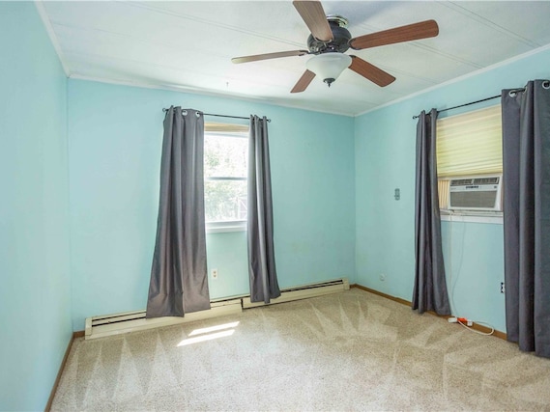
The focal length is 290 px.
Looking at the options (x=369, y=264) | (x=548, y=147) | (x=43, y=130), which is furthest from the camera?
(x=369, y=264)

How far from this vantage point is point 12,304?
123 centimetres

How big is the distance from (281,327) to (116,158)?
228 centimetres

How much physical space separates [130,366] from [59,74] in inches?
92.0

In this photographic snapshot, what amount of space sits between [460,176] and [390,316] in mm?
1592

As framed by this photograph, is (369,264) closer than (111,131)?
No

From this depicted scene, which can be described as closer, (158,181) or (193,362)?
(193,362)

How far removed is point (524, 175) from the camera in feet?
7.37

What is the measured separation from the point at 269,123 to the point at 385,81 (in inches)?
62.8

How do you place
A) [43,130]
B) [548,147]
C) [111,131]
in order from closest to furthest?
[43,130] → [548,147] → [111,131]

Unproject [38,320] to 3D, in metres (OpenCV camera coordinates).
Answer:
(-1.31, 0.63, 1.57)

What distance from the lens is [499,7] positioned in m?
1.74

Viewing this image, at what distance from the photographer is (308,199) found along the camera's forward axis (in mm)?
3753

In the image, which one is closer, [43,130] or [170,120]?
[43,130]

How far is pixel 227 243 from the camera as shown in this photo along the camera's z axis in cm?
325

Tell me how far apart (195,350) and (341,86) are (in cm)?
285

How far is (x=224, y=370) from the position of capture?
2116 millimetres

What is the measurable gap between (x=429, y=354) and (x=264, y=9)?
2.73 metres

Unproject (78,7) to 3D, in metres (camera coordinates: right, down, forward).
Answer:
(-1.16, -1.17, 1.68)

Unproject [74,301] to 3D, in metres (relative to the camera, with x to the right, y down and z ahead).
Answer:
(-1.83, 0.87, 2.60)

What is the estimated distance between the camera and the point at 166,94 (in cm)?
293

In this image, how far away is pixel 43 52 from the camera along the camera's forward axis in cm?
178

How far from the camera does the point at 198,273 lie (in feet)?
9.73
